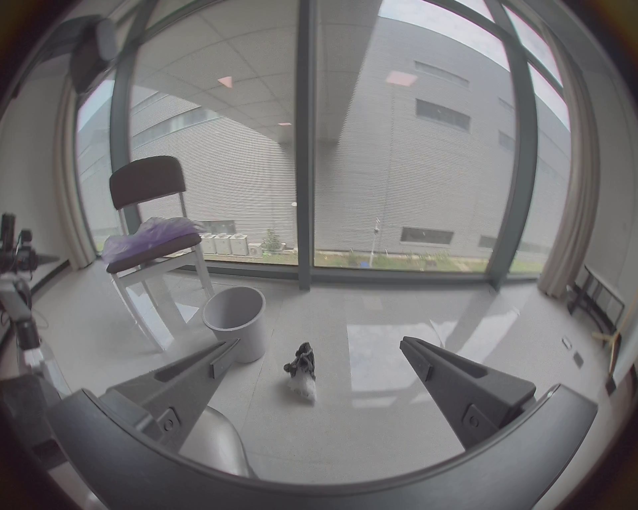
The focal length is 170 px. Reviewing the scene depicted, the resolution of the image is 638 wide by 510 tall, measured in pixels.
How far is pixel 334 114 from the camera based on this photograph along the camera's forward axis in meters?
0.728

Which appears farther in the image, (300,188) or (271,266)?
(271,266)

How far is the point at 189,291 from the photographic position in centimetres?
93.3

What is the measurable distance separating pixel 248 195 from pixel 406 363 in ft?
3.846

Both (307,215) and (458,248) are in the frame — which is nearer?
(307,215)

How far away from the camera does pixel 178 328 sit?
0.673 m

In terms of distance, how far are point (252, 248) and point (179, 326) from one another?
25.27 inches

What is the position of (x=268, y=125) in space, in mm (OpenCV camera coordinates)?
(-269, -702, 774)

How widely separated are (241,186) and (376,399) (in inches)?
47.62

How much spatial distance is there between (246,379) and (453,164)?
1.466 metres

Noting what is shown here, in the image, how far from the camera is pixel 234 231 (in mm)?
1065

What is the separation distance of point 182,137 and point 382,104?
47.78 inches

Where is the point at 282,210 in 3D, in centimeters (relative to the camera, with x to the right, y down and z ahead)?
(-21.2, -26.7, 98.8)

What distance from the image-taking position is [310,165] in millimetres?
754

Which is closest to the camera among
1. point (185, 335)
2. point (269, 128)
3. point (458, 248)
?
point (185, 335)

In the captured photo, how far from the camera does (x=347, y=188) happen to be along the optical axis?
2.945 feet

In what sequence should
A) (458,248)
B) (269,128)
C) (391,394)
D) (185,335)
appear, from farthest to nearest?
(458,248) → (269,128) → (185,335) → (391,394)

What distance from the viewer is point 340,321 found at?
79.7 cm

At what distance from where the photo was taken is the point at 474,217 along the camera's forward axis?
89.4 cm

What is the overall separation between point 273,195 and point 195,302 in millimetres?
771

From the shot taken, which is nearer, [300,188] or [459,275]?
[300,188]

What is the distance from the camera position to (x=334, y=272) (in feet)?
3.532

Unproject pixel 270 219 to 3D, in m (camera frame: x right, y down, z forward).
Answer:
(-0.294, -0.219, 1.018)
